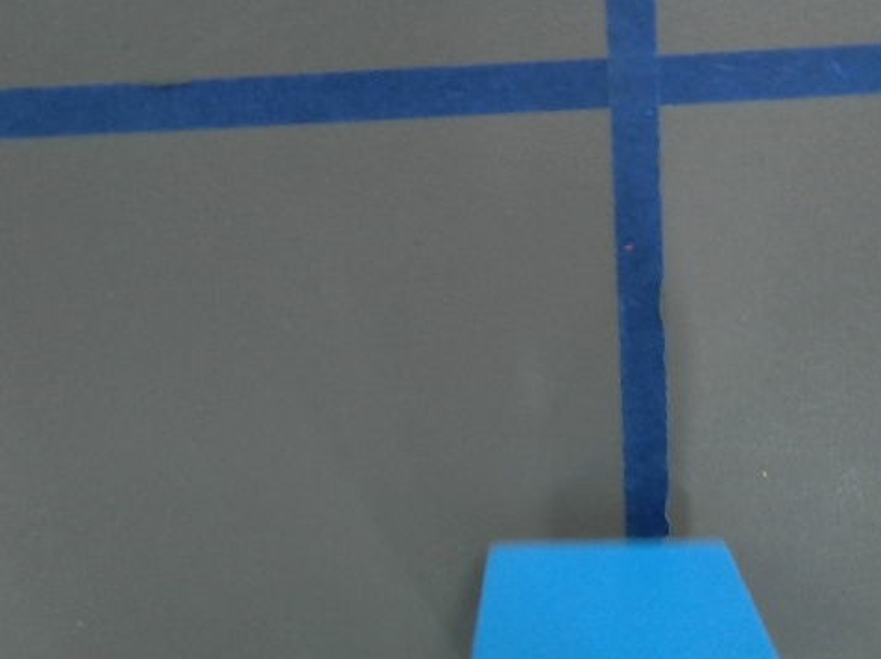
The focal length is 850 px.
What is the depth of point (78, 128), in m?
0.175
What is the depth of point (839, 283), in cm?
18.2
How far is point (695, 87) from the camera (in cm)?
17.5
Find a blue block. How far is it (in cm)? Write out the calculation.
Pixel: (603, 635)
Endpoints: (475, 636), (769, 636)
Size in pixels = 769 - 475 = 294 px
Physical size ~ 4.7 cm
Distance from the camera = focal length * physical size / size in pixels = 850 * 4.7 / 294 = 13.6 cm
